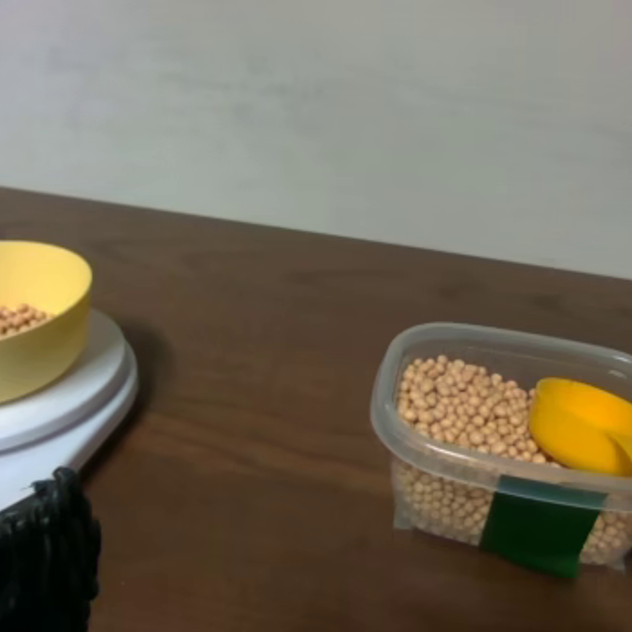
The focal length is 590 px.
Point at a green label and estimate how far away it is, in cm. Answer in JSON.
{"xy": [535, 533], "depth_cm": 27.2}
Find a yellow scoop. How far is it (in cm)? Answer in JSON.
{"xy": [591, 430], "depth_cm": 27.1}
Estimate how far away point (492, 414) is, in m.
0.302
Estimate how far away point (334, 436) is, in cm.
36.1
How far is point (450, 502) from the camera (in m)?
0.275
